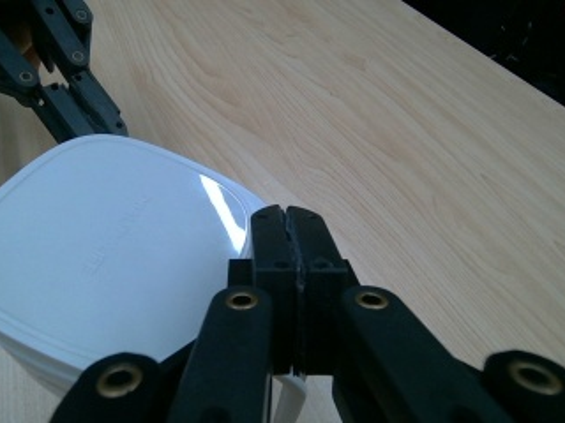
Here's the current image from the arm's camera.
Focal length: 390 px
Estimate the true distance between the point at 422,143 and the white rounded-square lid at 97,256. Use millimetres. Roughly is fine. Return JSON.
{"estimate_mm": 327}
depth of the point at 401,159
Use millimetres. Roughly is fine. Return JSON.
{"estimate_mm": 343}
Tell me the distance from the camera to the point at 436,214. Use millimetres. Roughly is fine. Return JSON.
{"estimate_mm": 306}
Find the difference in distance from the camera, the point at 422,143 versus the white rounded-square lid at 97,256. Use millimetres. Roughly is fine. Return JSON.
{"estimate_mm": 266}
